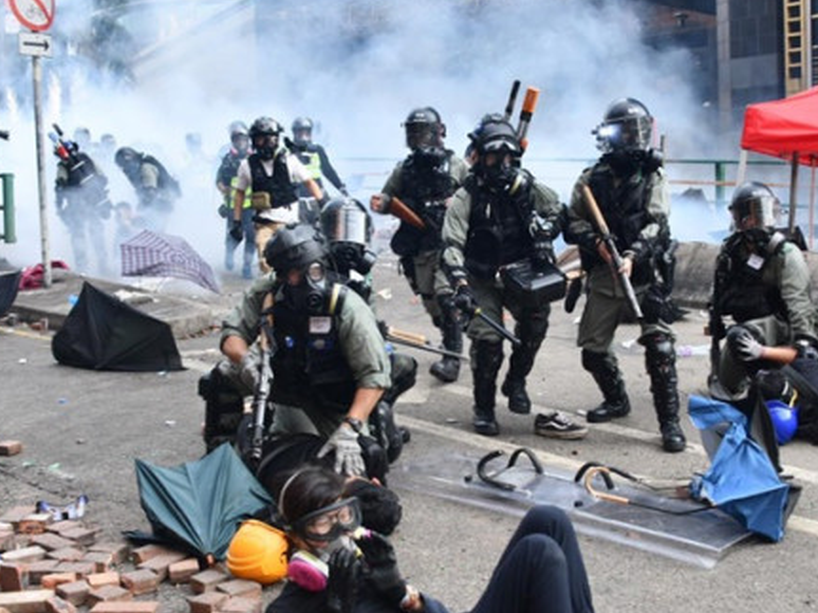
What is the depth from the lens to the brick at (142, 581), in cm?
439.8
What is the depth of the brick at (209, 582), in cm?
440.6
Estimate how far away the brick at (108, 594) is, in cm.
430.5
